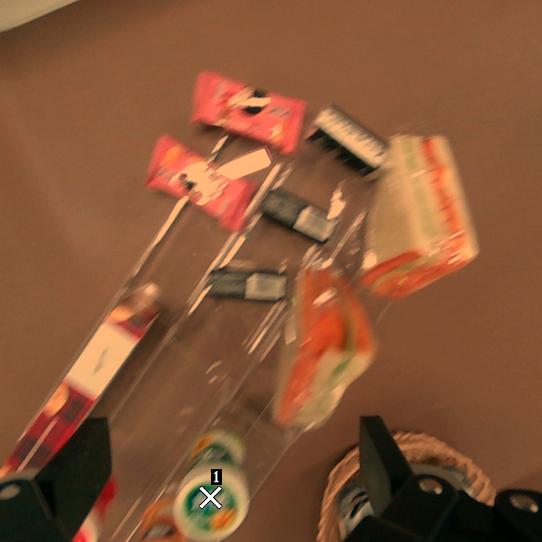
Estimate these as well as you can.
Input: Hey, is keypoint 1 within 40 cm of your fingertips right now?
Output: Yes
